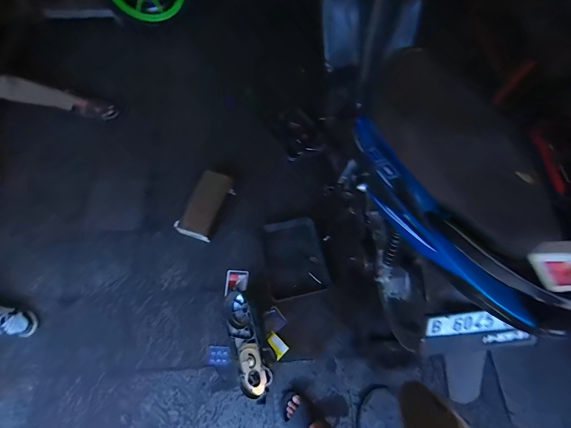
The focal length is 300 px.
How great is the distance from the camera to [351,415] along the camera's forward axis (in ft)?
3.658

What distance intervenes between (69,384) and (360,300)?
1.189 meters

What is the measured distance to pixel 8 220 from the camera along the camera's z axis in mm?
1311

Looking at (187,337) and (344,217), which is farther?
(344,217)

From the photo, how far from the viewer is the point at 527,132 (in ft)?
4.729

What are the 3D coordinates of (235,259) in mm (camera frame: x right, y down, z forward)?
(-232, 208, 1387)

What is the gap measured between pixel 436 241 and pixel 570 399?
1.043 metres

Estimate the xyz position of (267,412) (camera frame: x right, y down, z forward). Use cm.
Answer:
(-6.6, 73.6, 111.9)

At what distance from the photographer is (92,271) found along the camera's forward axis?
132.2 centimetres

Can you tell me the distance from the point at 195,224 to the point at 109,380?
27.35 inches

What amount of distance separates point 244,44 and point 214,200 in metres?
1.470

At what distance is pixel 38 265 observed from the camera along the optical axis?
51.03 inches

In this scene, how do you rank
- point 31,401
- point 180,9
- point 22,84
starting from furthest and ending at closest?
point 180,9 > point 22,84 > point 31,401

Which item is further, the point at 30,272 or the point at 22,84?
the point at 22,84

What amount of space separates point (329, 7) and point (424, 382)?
1.499 m

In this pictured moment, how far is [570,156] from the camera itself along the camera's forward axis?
1342mm

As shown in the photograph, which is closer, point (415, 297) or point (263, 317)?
point (415, 297)

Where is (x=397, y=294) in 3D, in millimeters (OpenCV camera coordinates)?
(377, 269, 1013)

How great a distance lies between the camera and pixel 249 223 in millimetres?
1466

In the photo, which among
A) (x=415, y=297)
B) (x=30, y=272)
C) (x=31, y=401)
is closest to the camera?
(x=415, y=297)

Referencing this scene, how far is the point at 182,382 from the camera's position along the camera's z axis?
1.159 meters

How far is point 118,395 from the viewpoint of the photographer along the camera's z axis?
114.0 cm

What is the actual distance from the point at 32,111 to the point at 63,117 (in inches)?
4.77
